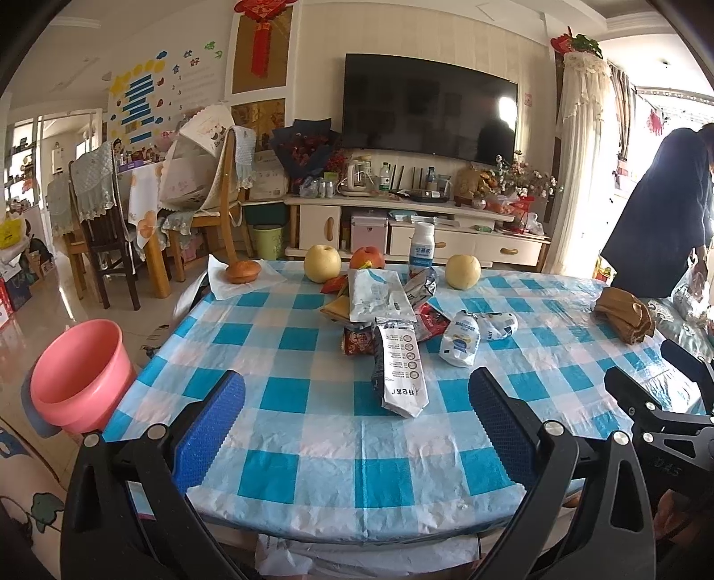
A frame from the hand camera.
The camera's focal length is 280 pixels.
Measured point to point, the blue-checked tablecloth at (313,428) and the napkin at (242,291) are 0.347 meters apart.
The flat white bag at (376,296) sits 0.431 meters from the camera.
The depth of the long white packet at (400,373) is 0.322 meters.
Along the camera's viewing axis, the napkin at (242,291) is 0.519 meters out.
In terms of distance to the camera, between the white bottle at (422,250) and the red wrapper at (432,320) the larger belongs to the white bottle.
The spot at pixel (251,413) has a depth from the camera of 0.275 meters.
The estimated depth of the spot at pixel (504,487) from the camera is 0.197 meters.
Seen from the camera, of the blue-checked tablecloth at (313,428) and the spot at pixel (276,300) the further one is the spot at pixel (276,300).
